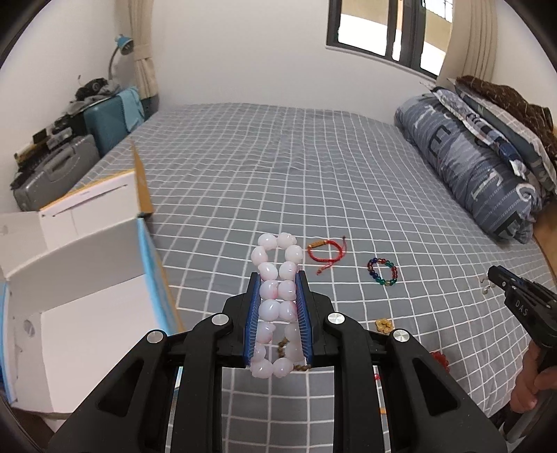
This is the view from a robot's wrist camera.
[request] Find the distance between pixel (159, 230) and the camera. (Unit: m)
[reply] 0.404 meters
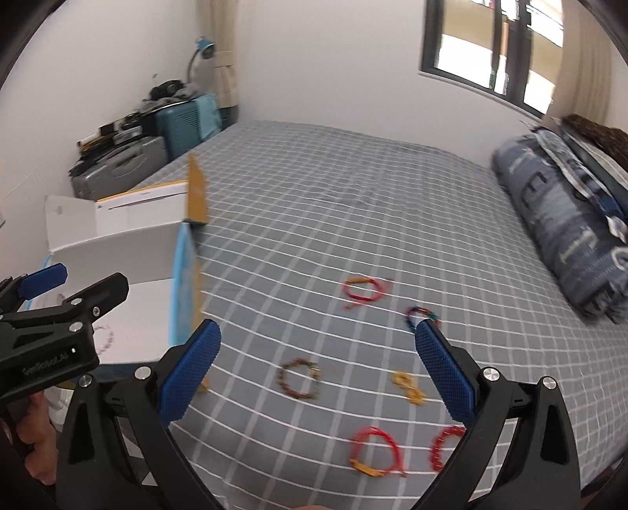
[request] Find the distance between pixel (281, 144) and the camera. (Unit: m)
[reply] 0.977 meters
